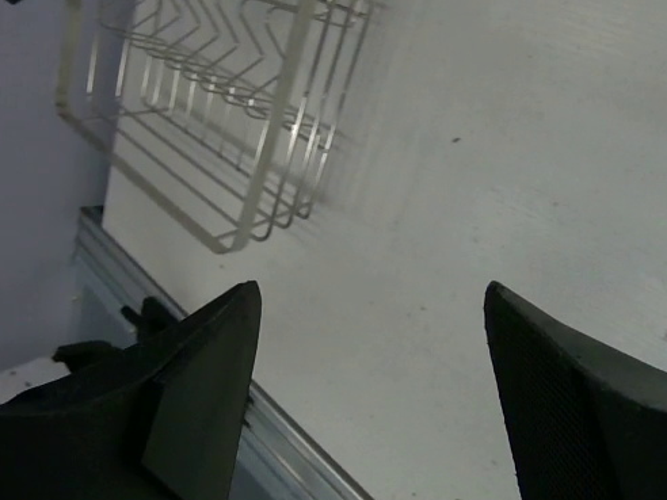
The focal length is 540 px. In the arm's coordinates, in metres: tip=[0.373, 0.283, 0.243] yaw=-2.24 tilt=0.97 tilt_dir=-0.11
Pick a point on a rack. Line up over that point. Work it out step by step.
Rack: at (220, 110)
Going straight down, the gripper lands at: (597, 202)
Gap right in the image ~ -0.372 m
Gap up in the image ~ 0.073 m
Image right, in the arm's axes = (cos(yaw), sin(yaw)) = (cos(-2.24), sin(-2.24)) = (-0.620, -0.784)
Image up, in the arm's axes = (-sin(yaw), cos(yaw)) = (0.784, -0.620)
Move = gap right * image right + gap up * image up = -0.372 * (-0.620, -0.784) + 0.073 * (0.784, -0.620) = (0.288, 0.246) m
Goal = tip + move = (0.373, 0.283) + (0.288, 0.246) = (0.661, 0.529) m
Length of the move = sqrt(0.288**2 + 0.246**2) = 0.379 m
Lined up to begin with (within 0.02 m)? 0.379 >= 0.02, so no
